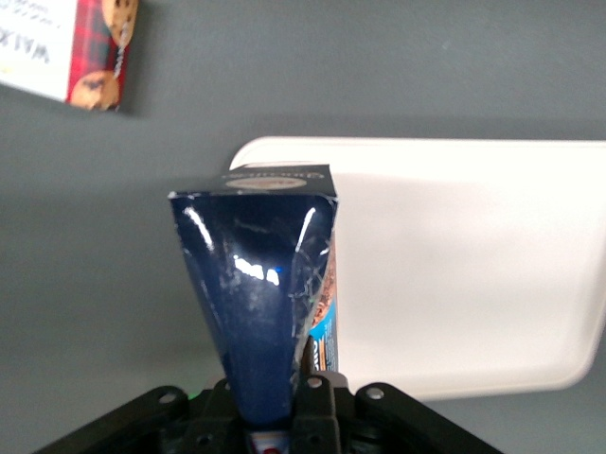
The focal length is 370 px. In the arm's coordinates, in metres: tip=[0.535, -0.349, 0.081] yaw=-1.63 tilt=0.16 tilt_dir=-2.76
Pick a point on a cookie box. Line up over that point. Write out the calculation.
Cookie box: at (256, 303)
Spot straight below the gripper: (277, 249)
Offset right in the image ≈ -0.002 m
Offset up in the image ≈ 0.059 m, after correcting for the viewing angle (in raw pixels, the point is below the landing spot)
Image right, in the arm's axes = (cos(yaw), sin(yaw)) = (cos(-1.63), sin(-1.63)) = (-0.059, -0.998)
Image up, in the arm's axes = (-sin(yaw), cos(yaw)) = (0.998, -0.059)
Move = offset right × image right + offset up × image up = -0.002 × (-0.059, -0.998) + 0.059 × (0.998, -0.059) = (0.059, -0.001) m
Goal = tip + move = (0.535, -0.349) + (0.059, -0.001) = (0.594, -0.350) m
Length of the move = √(0.059² + (-0.001)²) = 0.059 m
Lined up already (within 0.02 m)? 0.059 ≥ 0.02, so no
